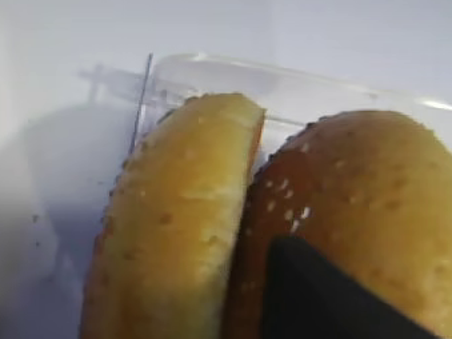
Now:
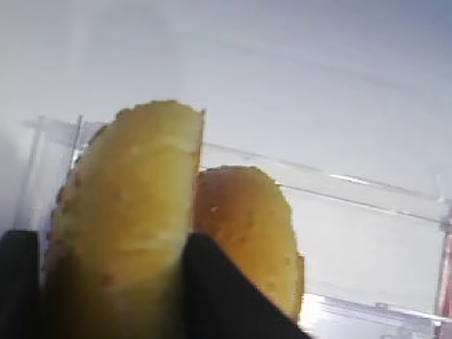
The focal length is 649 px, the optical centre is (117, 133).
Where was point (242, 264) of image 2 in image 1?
[391, 240]
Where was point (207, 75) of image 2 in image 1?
[307, 13]
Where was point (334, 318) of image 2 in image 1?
out of view
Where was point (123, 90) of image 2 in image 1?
[200, 32]
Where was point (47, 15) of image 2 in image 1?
out of view
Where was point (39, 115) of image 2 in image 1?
[96, 64]
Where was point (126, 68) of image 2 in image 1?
[204, 6]
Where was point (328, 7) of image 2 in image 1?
out of view
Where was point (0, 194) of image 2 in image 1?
[50, 160]
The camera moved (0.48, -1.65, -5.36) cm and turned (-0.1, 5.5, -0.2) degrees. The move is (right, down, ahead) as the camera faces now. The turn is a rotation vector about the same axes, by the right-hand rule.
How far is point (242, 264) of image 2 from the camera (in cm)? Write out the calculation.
In image 1: (391, 240)
Lens distortion: small
Without the rotation = (391, 240) rotated by (0.1, -5.5, 0.2) degrees = (320, 236)
Disparity in x = 320 − 242 = 78 px
Pixels from centre = 320 − 117 = 203 px
Depth = (focal length × move right − pixels from centre × move ahead) / disparity = (649 × 0.48 − 203 × (-5.36)) / 78 = (311.52 − (-1088.08)) / 78 = 1399.6 / 78 = 17.9 cm
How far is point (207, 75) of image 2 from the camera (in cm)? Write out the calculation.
In image 1: (307, 13)
Lens distortion: small
Without the rotation = (307, 13) rotated by (0.1, -5.5, 0.2) degrees = (241, 15)
Disparity in y = 15 − 75 = -60 px
Pixels from centre = 15 − 133 = -118 px
Depth = (focal length × move down − pixels from centre × move ahead) / disparity = (649 × (-1.65) − (-118) × (-5.36)) / (-60) = (-1070.85 − 632.48) / (-60) = -1703.33 / (-60) = 28.4 cm
